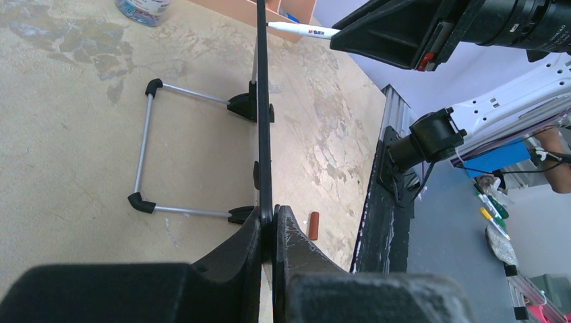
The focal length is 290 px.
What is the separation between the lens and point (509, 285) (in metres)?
0.739

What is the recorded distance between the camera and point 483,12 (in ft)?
0.742

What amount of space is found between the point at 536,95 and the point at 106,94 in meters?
0.608

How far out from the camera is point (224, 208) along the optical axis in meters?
0.333

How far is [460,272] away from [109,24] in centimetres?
75.3

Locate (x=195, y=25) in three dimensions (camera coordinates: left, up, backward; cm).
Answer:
(13.6, 20.6, -43.9)

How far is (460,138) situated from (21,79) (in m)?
0.596

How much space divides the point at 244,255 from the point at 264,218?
37mm

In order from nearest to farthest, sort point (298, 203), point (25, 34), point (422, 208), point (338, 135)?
1. point (25, 34)
2. point (298, 203)
3. point (338, 135)
4. point (422, 208)

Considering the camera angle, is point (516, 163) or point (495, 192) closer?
point (516, 163)

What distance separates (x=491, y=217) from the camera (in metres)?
0.851

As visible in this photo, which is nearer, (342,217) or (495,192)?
(342,217)

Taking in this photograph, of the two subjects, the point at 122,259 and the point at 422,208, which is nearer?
the point at 122,259

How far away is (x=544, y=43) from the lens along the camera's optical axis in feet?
0.791

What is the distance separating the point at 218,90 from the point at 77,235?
0.812 feet

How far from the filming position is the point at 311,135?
49.5 cm

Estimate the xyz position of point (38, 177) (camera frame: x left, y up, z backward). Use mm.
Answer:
(204, -13, -239)

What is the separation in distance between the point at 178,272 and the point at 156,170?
0.970ft

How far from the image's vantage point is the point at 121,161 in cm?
28.5

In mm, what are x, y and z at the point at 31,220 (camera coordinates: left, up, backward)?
(197, -45, -225)

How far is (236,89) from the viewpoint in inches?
17.09

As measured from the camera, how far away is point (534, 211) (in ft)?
2.934

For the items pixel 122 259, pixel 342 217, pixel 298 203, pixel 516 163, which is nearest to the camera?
pixel 122 259
